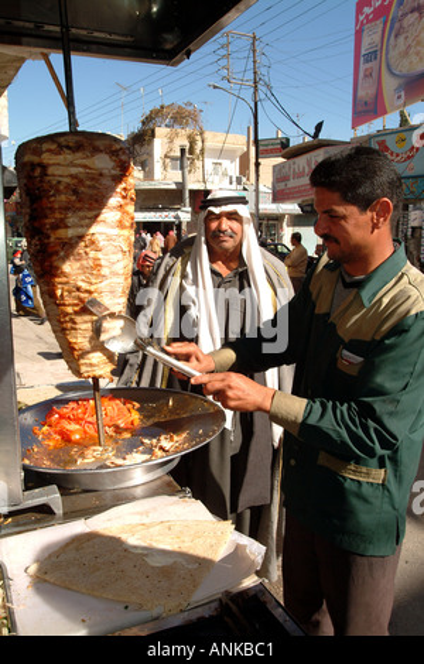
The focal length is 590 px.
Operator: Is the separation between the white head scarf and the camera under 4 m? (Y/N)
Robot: Y.
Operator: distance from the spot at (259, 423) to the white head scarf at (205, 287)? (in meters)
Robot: About 0.53 m.
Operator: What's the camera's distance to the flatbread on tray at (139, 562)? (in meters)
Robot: About 1.19 m.
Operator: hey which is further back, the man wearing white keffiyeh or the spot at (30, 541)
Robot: The man wearing white keffiyeh.
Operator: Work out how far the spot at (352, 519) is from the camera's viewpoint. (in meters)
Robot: About 1.40 m.
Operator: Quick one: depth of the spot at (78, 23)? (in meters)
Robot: About 1.50 m.
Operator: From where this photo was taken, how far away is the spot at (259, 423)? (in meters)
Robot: About 2.08 m.
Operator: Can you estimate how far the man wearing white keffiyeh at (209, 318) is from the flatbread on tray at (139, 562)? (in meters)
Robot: About 1.10 m.
